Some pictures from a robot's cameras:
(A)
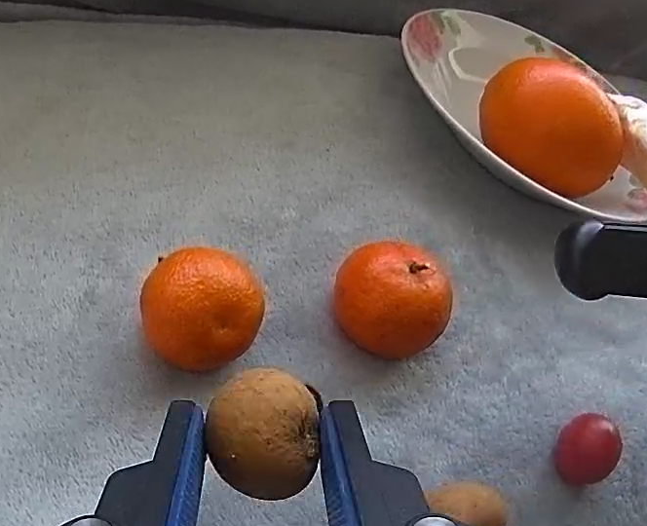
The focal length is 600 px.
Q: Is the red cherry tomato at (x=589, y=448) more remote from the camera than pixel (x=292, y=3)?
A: No
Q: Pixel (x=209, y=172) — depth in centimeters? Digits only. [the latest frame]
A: 23.6
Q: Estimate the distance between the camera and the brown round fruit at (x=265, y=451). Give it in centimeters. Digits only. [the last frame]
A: 11.1
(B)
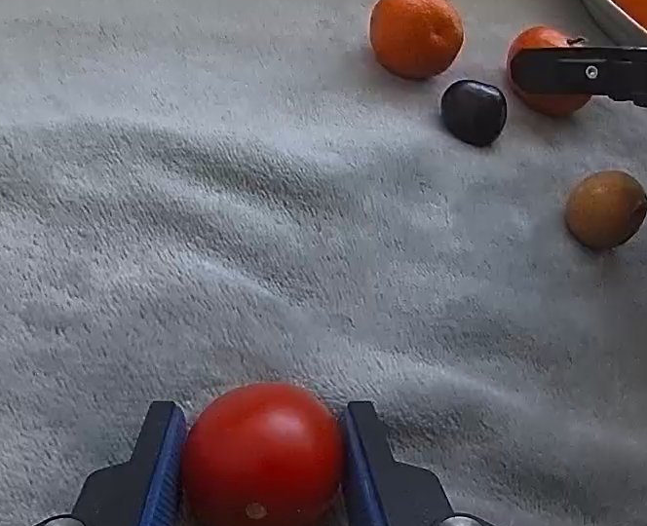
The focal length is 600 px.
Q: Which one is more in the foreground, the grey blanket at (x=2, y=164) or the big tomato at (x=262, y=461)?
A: big tomato
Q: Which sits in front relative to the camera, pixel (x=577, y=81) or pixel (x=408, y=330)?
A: pixel (x=408, y=330)
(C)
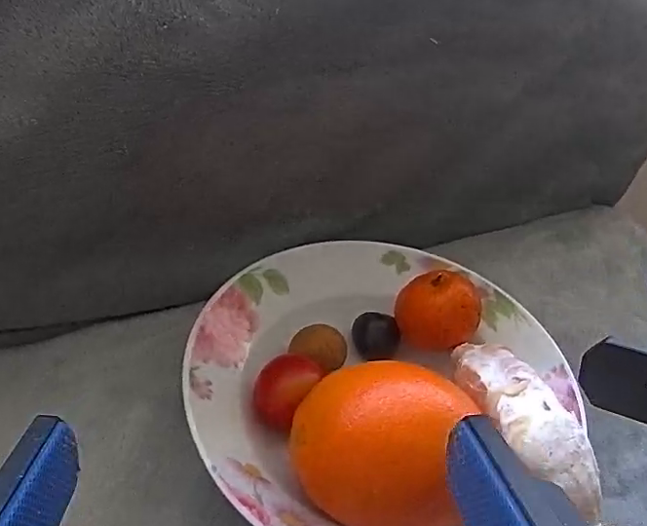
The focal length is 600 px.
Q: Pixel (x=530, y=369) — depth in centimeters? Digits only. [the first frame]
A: 22.0
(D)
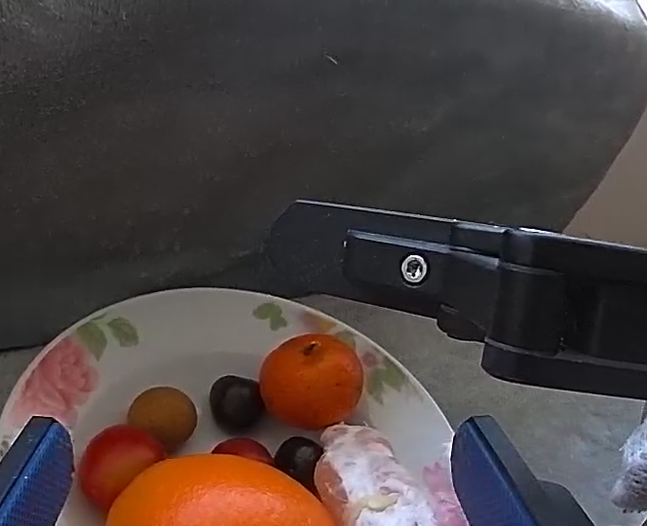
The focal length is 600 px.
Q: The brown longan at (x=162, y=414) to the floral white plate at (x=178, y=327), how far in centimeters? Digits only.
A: 4.5
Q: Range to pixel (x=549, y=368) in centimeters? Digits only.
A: 7.8
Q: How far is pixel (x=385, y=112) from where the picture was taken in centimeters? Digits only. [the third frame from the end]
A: 20.7
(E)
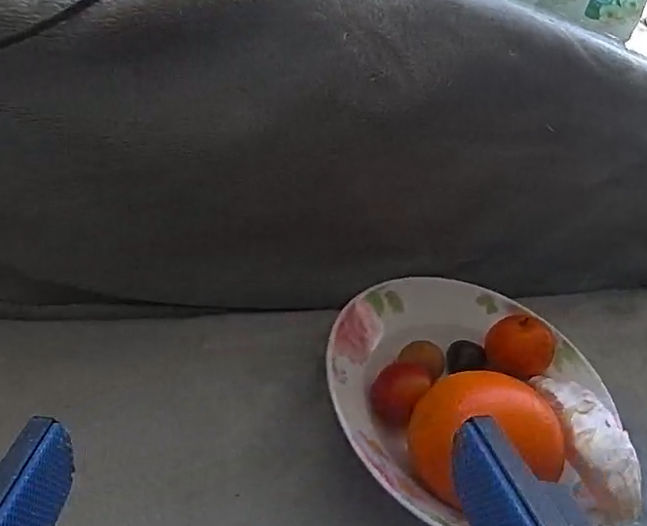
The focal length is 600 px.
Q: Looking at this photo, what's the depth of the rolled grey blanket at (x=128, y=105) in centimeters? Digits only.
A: 21.8
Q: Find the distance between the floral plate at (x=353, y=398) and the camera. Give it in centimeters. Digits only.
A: 27.8
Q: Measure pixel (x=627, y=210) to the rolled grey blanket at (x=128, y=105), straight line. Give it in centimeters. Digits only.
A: 36.0
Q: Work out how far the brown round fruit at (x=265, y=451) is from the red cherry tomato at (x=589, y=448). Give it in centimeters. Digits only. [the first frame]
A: 12.6
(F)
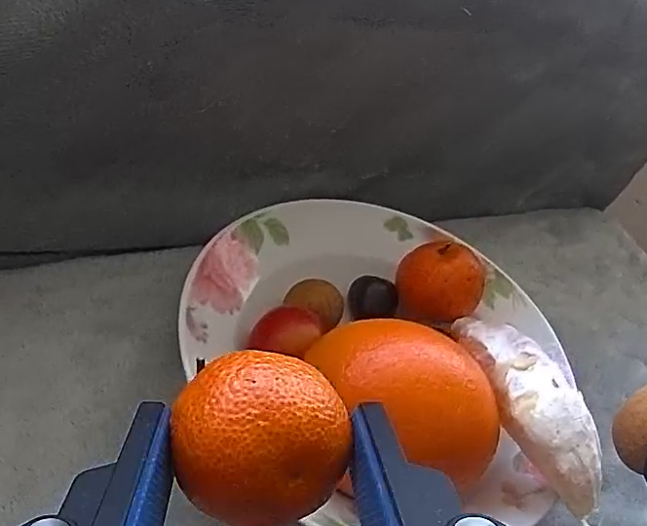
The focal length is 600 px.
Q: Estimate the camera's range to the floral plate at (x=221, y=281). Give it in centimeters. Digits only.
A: 24.1
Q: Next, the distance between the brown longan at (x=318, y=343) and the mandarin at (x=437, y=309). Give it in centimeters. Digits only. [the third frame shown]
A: 5.5
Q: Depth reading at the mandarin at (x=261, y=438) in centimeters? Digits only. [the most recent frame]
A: 10.1
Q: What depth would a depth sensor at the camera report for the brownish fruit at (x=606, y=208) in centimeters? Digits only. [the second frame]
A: 18.1
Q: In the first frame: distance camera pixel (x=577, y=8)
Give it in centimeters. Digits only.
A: 39.4
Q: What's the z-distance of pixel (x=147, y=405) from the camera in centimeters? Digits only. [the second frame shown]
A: 12.2
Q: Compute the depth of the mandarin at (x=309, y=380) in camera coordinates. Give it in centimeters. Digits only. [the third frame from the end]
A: 22.1
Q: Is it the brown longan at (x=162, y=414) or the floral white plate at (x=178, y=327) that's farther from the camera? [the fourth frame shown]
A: floral white plate
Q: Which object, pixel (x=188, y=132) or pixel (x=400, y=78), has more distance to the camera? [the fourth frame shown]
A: pixel (x=400, y=78)
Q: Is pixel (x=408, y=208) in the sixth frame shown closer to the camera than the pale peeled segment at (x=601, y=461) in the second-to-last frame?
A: No
